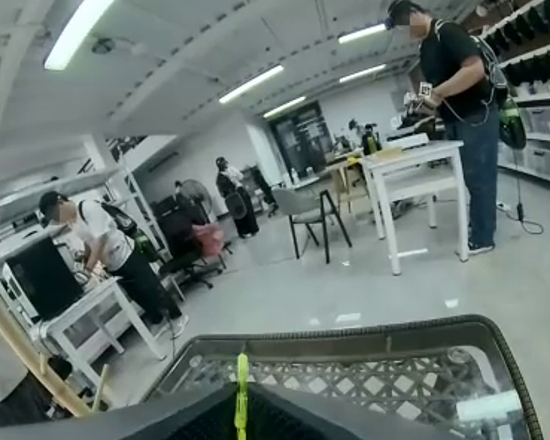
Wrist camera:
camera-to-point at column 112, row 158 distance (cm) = 288
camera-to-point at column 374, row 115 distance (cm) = 545
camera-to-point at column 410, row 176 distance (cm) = 156
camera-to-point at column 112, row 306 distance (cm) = 226
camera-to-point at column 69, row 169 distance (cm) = 597
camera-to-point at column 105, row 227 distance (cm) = 145
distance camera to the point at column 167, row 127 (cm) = 422
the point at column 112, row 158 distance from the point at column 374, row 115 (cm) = 568
